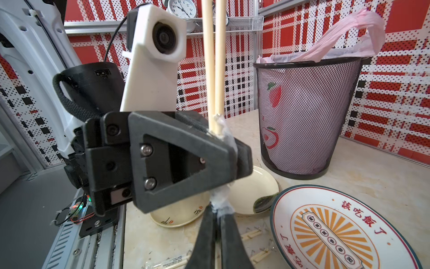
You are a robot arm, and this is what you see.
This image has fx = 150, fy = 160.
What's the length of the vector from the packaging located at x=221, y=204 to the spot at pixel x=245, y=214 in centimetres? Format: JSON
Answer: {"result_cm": 26.8}
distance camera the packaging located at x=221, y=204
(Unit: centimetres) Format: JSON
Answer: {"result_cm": 8.2}
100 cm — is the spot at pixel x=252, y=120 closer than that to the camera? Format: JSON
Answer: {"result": true}
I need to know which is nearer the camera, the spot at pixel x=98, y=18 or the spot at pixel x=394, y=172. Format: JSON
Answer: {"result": "spot at pixel x=394, y=172"}
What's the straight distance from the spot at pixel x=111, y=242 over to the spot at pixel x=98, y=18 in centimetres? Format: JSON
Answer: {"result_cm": 63.8}
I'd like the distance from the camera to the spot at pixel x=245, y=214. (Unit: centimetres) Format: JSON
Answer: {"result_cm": 31.4}
